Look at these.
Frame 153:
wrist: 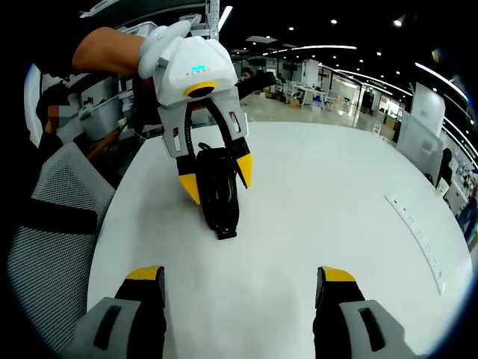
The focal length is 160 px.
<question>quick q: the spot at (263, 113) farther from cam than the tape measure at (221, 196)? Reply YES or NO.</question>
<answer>YES.</answer>
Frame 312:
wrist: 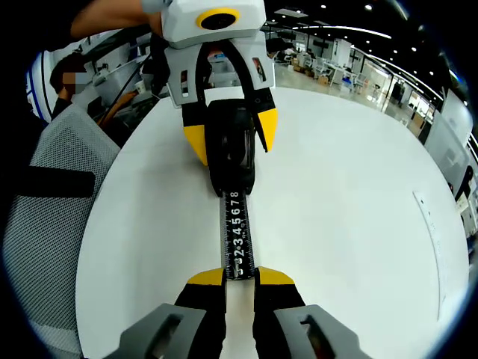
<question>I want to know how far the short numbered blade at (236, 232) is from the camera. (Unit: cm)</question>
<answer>13.6</answer>
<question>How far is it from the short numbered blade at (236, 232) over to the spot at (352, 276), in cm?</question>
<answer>12.8</answer>
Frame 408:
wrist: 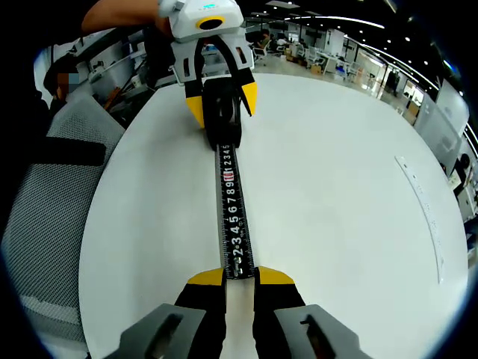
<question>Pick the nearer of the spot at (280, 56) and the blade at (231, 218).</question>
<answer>blade at (231, 218)</answer>
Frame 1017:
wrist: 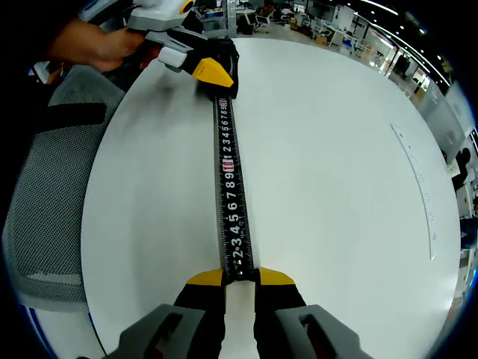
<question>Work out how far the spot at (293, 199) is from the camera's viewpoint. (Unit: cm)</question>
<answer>14.7</answer>
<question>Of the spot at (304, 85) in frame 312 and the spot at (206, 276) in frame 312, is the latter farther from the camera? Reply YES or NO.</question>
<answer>NO.</answer>
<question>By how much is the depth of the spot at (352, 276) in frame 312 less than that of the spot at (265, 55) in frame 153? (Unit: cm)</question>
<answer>383.2</answer>
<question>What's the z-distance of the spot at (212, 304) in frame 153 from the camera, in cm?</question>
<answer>13.0</answer>
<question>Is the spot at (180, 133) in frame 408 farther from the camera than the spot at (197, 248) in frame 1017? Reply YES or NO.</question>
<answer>YES.</answer>
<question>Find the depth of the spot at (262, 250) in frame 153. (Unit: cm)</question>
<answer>17.8</answer>
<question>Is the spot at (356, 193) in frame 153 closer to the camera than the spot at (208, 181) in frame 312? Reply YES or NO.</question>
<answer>NO.</answer>
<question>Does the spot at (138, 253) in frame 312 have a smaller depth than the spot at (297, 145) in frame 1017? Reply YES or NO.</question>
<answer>YES.</answer>
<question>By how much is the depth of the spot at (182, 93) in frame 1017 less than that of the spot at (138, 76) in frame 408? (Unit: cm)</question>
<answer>49.3</answer>
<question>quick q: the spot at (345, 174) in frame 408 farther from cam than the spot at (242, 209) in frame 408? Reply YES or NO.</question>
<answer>YES.</answer>
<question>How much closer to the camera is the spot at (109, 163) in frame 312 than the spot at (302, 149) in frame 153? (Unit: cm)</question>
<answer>13.7</answer>
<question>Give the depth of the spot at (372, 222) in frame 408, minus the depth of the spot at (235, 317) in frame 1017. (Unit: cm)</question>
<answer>2.8</answer>
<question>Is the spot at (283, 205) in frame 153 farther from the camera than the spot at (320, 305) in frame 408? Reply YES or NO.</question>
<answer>YES.</answer>
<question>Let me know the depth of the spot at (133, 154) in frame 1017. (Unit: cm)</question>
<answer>17.2</answer>
